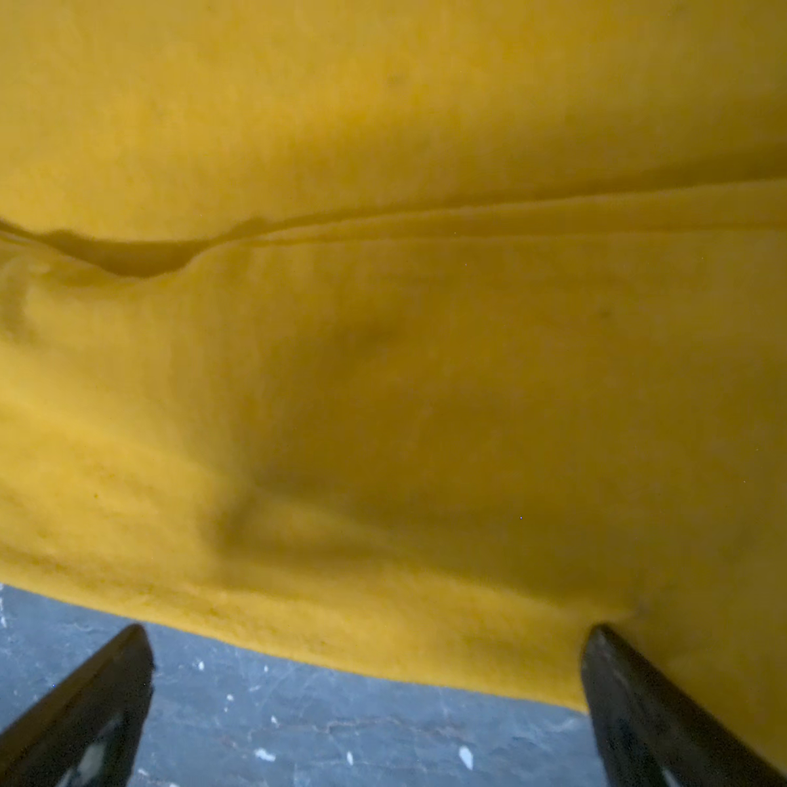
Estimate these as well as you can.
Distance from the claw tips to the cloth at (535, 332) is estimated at 7 cm.
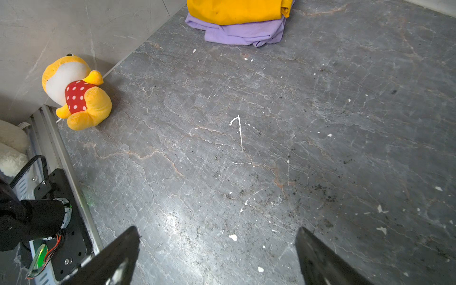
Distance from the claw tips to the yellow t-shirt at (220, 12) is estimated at 37 cm.
